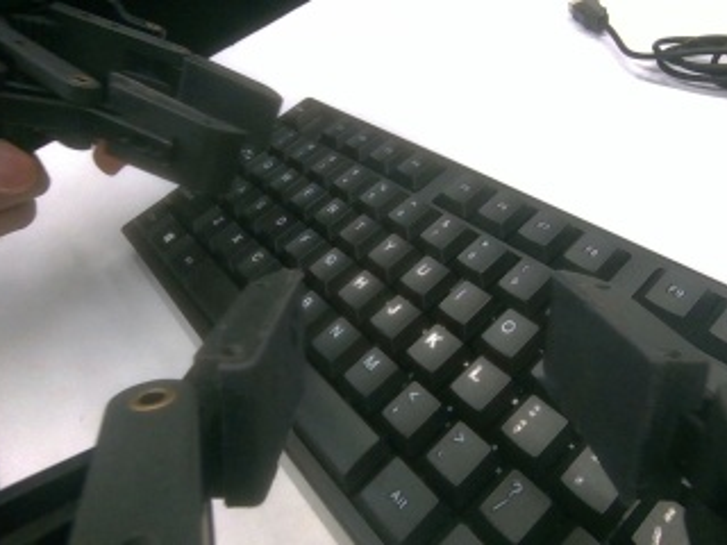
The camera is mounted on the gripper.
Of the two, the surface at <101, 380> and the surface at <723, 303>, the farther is the surface at <101, 380>.
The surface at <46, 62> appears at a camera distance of 15 centimetres.
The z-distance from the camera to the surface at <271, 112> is 20 centimetres.
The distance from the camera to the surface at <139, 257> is 26 centimetres.
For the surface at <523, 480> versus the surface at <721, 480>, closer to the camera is the surface at <721, 480>.
